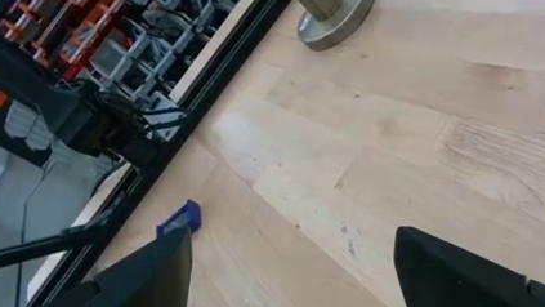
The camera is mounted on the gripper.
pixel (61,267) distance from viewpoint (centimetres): 62.5
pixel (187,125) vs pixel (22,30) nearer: pixel (187,125)
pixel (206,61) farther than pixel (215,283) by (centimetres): 32.2
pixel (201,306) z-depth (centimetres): 39.6
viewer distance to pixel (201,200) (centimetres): 49.9
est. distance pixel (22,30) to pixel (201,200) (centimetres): 188.0
